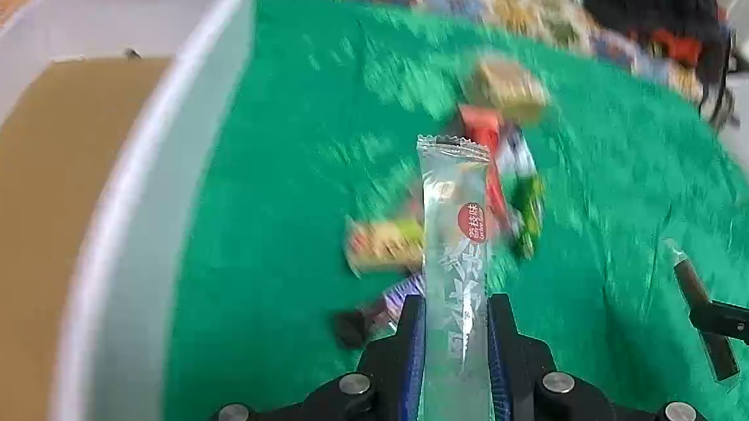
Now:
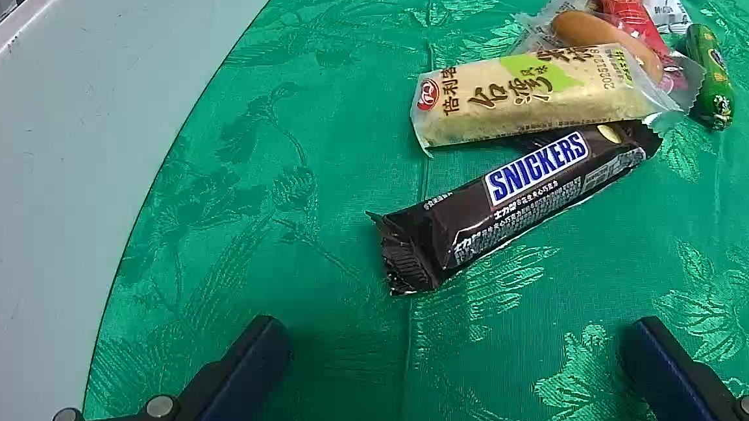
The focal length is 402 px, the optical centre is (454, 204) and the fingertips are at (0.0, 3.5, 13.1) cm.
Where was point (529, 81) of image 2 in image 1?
[411, 242]
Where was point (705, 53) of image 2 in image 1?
[530, 204]
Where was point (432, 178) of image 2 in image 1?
[361, 291]
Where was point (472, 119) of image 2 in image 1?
[381, 261]
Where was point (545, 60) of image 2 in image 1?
[421, 229]
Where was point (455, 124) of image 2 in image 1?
[372, 264]
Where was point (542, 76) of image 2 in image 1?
[417, 237]
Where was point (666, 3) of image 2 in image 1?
[515, 158]
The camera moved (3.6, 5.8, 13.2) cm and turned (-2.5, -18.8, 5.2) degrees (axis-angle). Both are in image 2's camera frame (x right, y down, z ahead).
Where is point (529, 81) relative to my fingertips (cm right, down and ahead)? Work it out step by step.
Same point in image 1: (411, 242)
Lens distortion: small
Corrected for the turn = (411, 242) rotated by (2.5, 18.8, -5.2) degrees = (547, 223)
Shift in y = 223 − 81 = 142 px
Pixels from centre = 223 − 204 = 19 px
Depth = (focal length × move down − pixels from centre × move ahead) ÷ shift = (402 × 5.8 − 19 × 13.2) ÷ 142 = (2331.6 − 250.8) ÷ 142 = 2080.8 ÷ 142 = 14.7 cm
Right of the camera ≈ 2.8 cm
Down from the camera ≈ -4.7 cm
From the fingertips = (right, down, depth) − fingertips = (2.8, -4.7, 14.7) − (0.0, 3.5, 13.1) = (2.8, -8.2, 1.6) cm
Is that point where the fingertips would close? no
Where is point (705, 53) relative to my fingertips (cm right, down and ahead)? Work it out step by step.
Same point in image 1: (530, 204)
Lens distortion: too large to triangulate
Depth by eye ≈ 17.9 cm
Right of the camera ≈ 13.9 cm
Down from the camera ≈ -8.3 cm
From the fingertips = (right, down, depth) − fingertips = (13.9, -8.3, 17.9) − (0.0, 3.5, 13.1) = (13.9, -11.8, 4.8) cm
Is that point where the fingertips would close? no
